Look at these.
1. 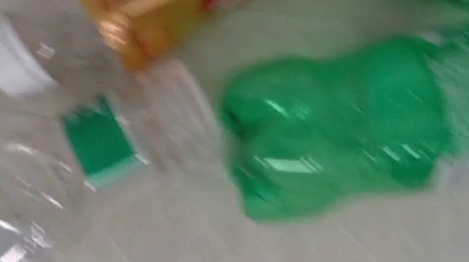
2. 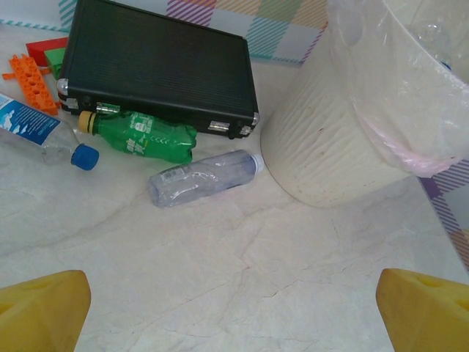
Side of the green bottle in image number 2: left.
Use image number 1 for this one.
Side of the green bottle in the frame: right.
